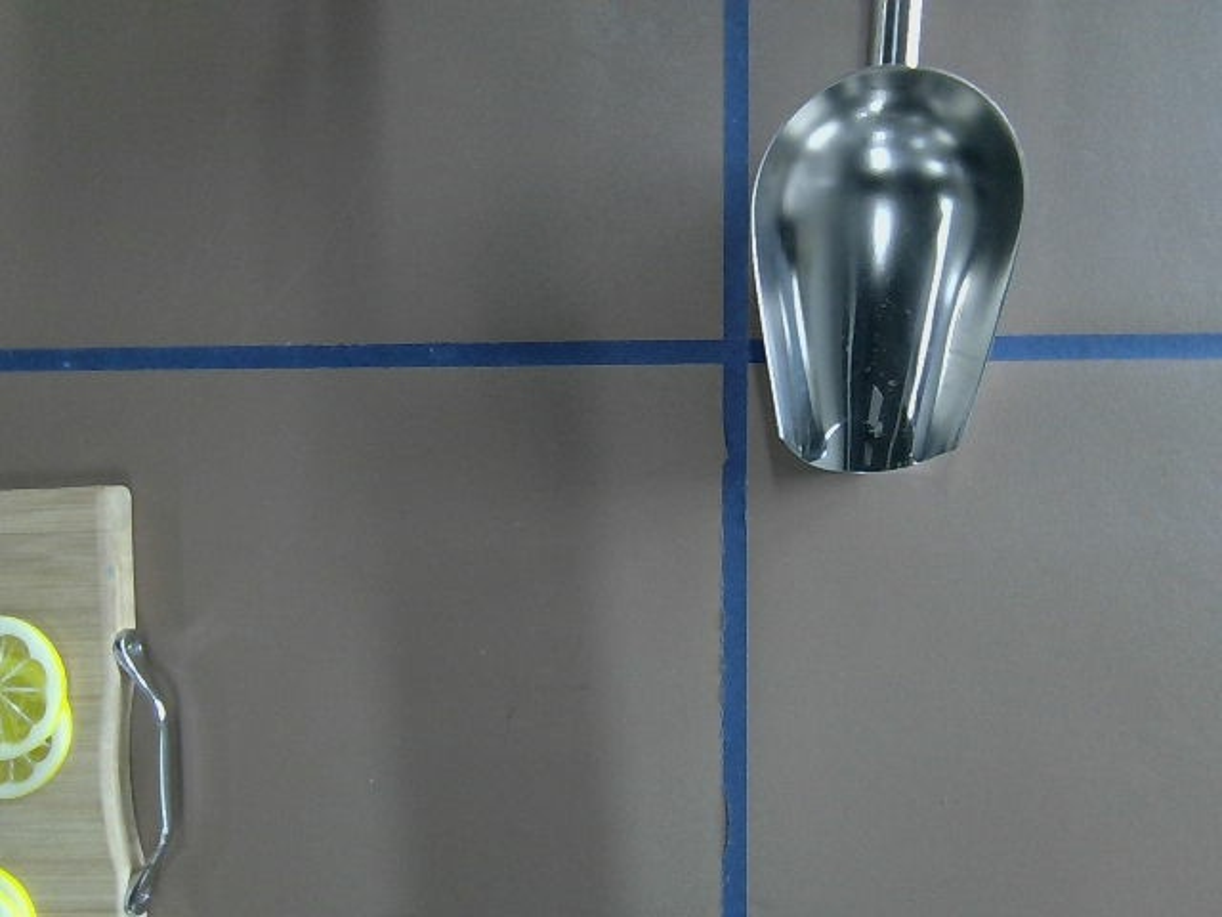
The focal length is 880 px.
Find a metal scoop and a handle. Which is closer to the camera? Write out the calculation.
Metal scoop: at (888, 186), depth ≈ 32.9 cm
Handle: at (128, 650), depth ≈ 37.3 cm
Depths: 32.9 < 37.3
Answer: metal scoop
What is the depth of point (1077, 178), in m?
0.358
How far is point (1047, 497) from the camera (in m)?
0.360
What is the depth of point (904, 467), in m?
0.351
